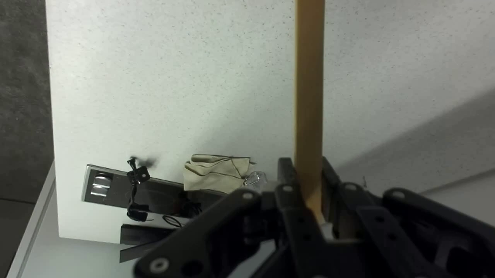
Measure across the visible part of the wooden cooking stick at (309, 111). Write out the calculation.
True span: about 1.3 cm
Opposite edges: (295, 111), (322, 111)
Span in pixels = 322 - 295 = 27 px
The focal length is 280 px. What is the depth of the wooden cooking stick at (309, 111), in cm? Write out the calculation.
Depth = focal length * true span / span in pixels = 280 * 1.3 / 27 = 13.5 cm
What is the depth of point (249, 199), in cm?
11.7
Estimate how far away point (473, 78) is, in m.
0.412
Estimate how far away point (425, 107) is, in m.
0.473
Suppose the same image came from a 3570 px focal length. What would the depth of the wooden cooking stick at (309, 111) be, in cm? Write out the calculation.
Depth = focal length * true span / span in pixels = 3570 * 1.3 / 27 = 171.9 cm
